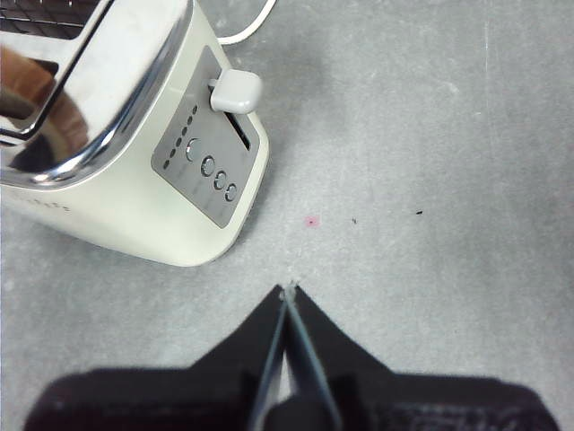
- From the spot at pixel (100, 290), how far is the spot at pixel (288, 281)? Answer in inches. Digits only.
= 6.9
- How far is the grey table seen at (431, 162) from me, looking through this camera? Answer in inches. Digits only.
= 13.5
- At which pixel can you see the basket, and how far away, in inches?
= Not in the image.
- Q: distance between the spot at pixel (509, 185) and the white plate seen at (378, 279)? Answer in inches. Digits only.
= Not found.
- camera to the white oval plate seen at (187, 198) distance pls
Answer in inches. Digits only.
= Not in this picture.
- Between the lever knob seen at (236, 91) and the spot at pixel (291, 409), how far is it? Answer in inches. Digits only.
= 7.5
